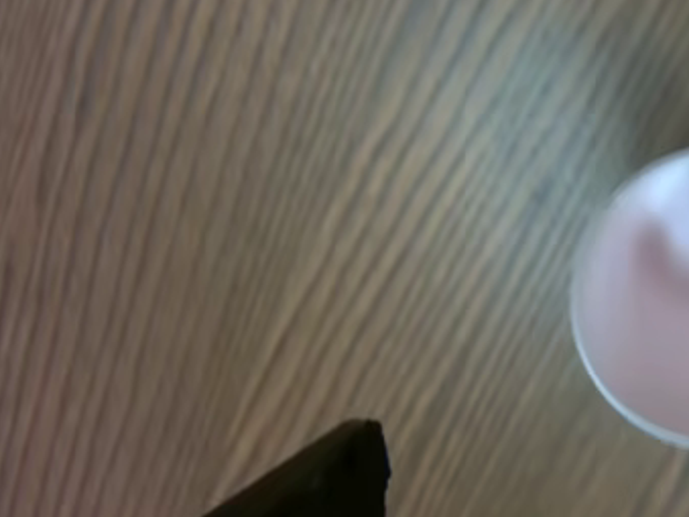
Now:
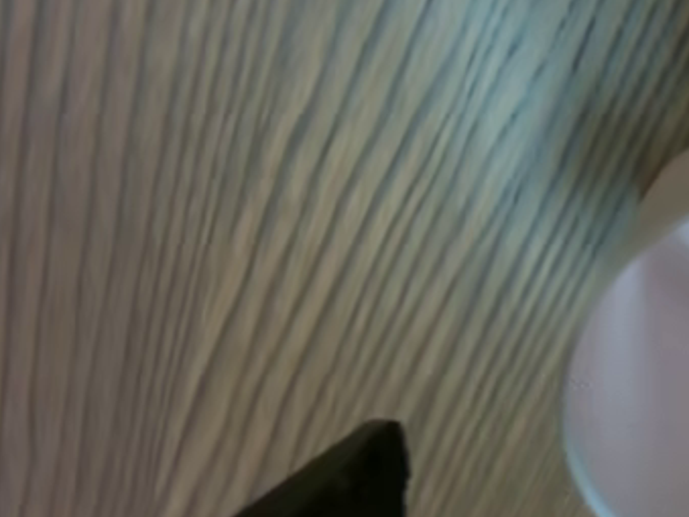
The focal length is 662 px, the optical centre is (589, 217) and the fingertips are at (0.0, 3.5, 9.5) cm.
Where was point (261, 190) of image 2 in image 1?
[348, 186]
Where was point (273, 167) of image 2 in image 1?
[360, 169]
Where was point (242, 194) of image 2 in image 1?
[333, 189]
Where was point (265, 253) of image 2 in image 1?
[344, 237]
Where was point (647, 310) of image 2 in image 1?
[635, 280]
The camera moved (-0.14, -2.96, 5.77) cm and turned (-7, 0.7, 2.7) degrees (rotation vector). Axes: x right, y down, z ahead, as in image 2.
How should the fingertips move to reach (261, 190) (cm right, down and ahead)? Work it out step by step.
Match in image 1: (348, 186)
Lens distortion: small
Without the rotation = (348, 186) rotated by (7, -0.7, -2.7) degrees = (333, 116)
Disparity in y = 116 - 190 = -74 px
Pixels from centre = 116 - 217 = -101 px
Depth = (focal length * move down - pixels from centre * move ahead) / disparity = (662 * (-2.96) - (-101) * 5.77) / (-74) = (-1959.52 - (-582.77)) / (-74) = -1376.75 / (-74) = 18.6 cm
Right of the camera = (x - centre x) * depth / focal length = (261 - 589) * 18.6 / 662 = -9.2 cm
Down from the camera = (y - centre y) * depth / focal length = (190 - 217) * 18.6 / 662 = -0.8 cm
Offset = (right, down, depth) - fingertips = (-9.2, -0.8, 18.6) - (0.0, 3.5, 9.5) = (-9.2, -4.3, 9.1) cm
Between the fingers? no
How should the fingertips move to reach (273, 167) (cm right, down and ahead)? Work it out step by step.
Match in image 1: (360, 169)
Lens distortion: small
Without the rotation = (360, 169) rotated by (7, -0.7, -2.7) degrees = (343, 98)
Disparity in x = 343 - 273 = 70 px
Pixels from centre = 343 - 589 = -246 px
Depth = (focal length * move right - pixels from centre * move ahead) / disparity = (662 * (-0.14) - (-246) * 5.77) / 70 = (-92.68 - (-1419.42)) / 70 = 1326.74 / 70 = 19.0 cm
Right of the camera = (x - centre x) * depth / focal length = (273 - 589) * 19.0 / 662 = -9.1 cm
Down from the camera = (y - centre y) * depth / focal length = (167 - 217) * 19.0 / 662 = -1.4 cm
Offset = (right, down, depth) - fingertips = (-9.1, -1.4, 19.0) - (0.0, 3.5, 9.5) = (-9.1, -4.9, 9.5) cm
Between the fingers? no
